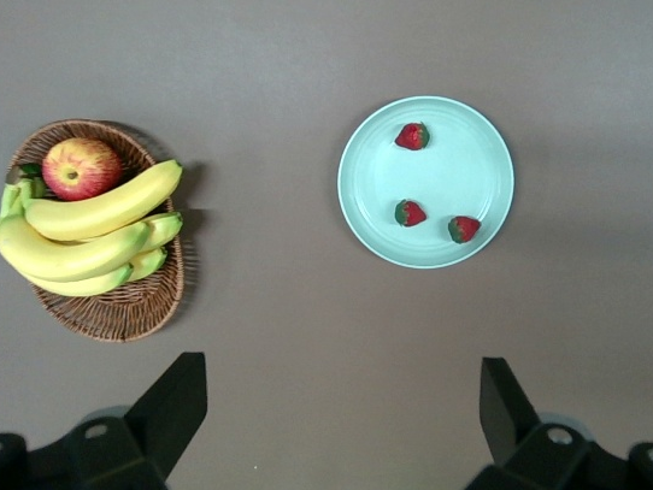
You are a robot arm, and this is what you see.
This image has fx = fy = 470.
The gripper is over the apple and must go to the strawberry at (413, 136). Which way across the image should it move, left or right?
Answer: right
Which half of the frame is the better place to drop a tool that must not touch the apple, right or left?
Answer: right
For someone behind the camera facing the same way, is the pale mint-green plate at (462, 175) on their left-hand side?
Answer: no
